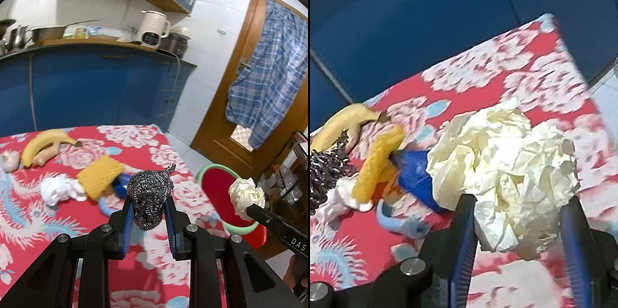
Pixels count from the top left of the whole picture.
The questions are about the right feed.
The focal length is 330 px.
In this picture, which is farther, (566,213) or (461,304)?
(566,213)

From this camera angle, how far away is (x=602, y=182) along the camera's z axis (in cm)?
24.0

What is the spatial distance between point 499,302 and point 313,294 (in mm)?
181

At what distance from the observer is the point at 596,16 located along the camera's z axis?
92.5cm

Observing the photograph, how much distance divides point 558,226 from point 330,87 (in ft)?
2.241

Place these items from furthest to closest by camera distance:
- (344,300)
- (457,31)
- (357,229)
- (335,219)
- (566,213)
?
1. (457,31)
2. (335,219)
3. (357,229)
4. (566,213)
5. (344,300)

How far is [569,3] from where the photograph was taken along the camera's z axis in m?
0.856

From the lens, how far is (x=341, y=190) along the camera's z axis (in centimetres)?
36.3

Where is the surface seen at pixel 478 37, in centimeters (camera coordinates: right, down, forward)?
(3.2, -29.0, 78.7)

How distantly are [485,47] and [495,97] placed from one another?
13.1 centimetres

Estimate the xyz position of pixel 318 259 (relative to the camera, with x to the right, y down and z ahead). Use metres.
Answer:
(-0.180, 0.129, 0.357)

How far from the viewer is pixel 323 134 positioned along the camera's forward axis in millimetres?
487

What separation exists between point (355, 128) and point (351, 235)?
187 millimetres

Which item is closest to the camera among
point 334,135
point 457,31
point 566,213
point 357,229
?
point 566,213

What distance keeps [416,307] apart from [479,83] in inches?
14.41

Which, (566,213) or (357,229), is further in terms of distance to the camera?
(357,229)

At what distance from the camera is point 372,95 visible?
739mm

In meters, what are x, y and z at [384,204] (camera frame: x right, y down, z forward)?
(-0.084, 0.053, 0.335)

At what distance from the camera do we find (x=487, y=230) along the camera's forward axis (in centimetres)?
11.0

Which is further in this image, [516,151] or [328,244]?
[328,244]

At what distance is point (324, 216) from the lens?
359mm

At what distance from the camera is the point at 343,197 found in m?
0.364

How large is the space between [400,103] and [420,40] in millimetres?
302
